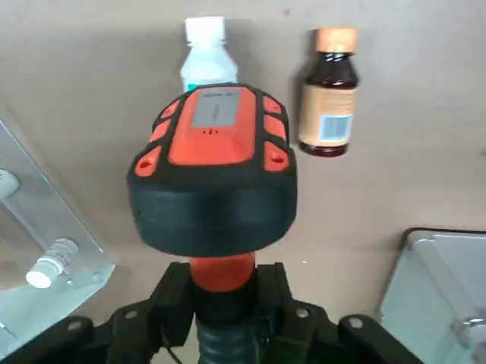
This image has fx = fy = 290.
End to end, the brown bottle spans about 3.9 inches.
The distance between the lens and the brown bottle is 8.8 inches.
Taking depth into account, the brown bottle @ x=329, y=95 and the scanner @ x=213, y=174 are 6.7 inches apart.
